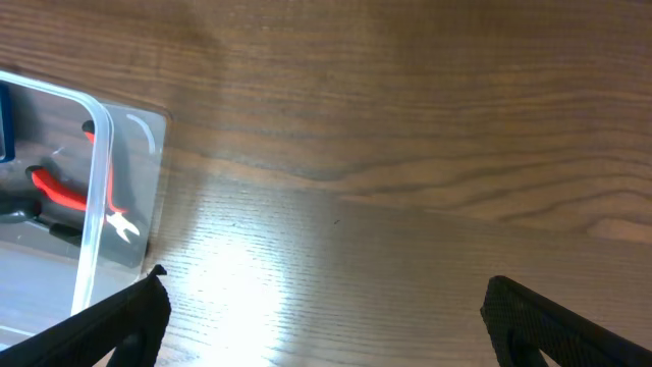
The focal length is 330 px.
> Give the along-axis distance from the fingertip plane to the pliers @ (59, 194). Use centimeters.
About 18.9 centimeters
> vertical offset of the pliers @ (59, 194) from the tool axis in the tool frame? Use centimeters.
6.1 centimeters down
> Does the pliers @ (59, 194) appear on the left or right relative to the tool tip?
Left
